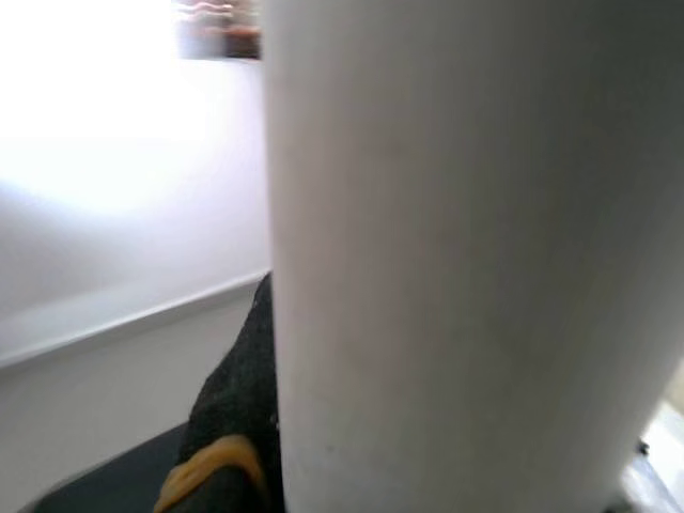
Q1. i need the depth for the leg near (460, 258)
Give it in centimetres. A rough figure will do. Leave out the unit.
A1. 5

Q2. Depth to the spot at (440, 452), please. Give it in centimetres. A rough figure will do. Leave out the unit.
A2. 6

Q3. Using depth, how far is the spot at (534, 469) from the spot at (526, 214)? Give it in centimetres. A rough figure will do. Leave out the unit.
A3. 4

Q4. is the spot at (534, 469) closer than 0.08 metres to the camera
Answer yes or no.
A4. yes

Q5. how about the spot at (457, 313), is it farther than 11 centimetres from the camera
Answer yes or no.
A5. no

